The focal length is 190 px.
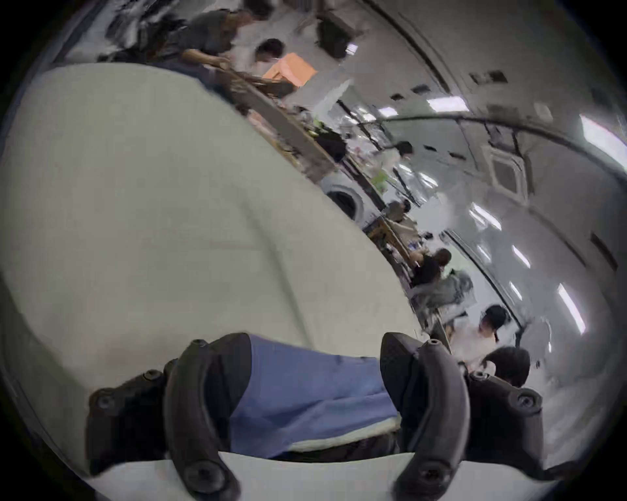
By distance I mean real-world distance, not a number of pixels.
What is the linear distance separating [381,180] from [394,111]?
601.2cm

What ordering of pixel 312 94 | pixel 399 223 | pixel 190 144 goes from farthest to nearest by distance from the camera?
1. pixel 312 94
2. pixel 399 223
3. pixel 190 144

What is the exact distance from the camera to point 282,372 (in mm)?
170

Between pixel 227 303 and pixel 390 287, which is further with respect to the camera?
pixel 390 287

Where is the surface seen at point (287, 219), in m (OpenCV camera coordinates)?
(-0.061, -0.074, 0.430)

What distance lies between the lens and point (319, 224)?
23.67 inches

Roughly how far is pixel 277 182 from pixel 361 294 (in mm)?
422

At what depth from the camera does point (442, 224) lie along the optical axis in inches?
241.44

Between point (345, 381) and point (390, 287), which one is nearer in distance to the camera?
point (345, 381)

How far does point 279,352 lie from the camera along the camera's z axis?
18.5 cm

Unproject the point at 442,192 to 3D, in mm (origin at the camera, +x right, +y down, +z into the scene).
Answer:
(5070, -2287, 5950)

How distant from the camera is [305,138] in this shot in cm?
107.0

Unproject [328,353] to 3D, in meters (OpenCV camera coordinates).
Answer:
(0.021, 0.147, 0.240)

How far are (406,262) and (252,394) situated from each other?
2.015 m

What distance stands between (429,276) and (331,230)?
152.8 centimetres

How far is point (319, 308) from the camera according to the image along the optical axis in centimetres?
31.5

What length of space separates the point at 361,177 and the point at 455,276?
1.228m

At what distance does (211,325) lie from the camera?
0.153m

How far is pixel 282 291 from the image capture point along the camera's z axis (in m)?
0.268

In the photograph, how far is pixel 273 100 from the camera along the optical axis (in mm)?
847

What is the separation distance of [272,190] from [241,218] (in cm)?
20.1

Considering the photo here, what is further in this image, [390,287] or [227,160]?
[390,287]

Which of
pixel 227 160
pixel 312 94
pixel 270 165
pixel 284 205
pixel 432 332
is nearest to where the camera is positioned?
pixel 227 160
